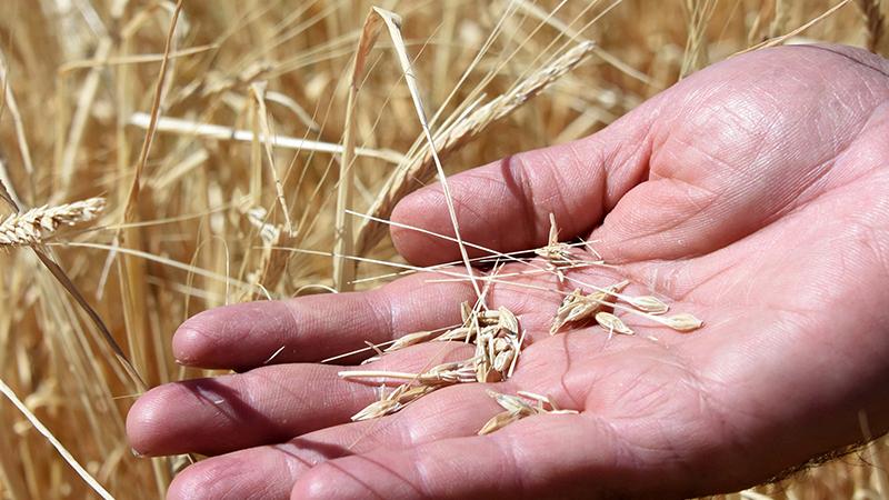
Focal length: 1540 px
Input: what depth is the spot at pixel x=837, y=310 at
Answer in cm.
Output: 31.4
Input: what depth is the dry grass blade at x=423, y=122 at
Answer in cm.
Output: 33.0
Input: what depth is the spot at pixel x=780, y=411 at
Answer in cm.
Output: 30.9
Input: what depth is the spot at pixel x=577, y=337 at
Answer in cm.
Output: 34.8
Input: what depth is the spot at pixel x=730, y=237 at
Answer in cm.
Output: 35.7
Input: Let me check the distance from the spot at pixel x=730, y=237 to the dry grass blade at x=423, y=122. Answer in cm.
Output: 7.9
